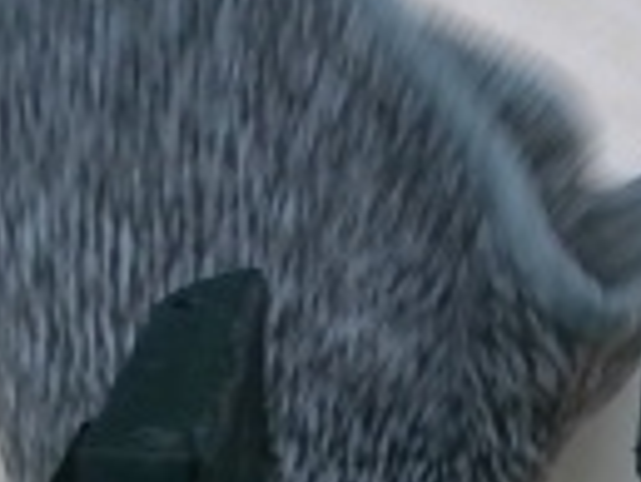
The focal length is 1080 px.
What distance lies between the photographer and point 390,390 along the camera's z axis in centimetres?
14.4

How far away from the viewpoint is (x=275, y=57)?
16.7cm

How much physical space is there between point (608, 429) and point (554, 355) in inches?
1.50

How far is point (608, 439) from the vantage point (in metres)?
0.161

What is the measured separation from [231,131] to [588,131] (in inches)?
2.49

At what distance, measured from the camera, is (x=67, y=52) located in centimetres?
17.7

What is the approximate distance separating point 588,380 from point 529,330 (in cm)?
1.3

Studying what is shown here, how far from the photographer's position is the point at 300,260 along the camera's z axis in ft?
0.515

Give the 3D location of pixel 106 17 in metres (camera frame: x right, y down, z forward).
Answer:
(-0.034, -0.036, 0.177)

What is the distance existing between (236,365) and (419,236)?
0.067 m

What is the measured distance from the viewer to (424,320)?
0.474 feet

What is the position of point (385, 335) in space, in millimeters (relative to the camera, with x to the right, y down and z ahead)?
(9, 13, 147)

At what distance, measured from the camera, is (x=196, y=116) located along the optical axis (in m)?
0.168

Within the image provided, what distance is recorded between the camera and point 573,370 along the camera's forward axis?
13.1 centimetres

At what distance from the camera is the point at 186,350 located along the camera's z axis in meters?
0.086

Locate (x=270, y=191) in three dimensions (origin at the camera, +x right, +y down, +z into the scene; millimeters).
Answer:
(-7, -7, 162)

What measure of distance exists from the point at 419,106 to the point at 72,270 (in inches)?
2.28
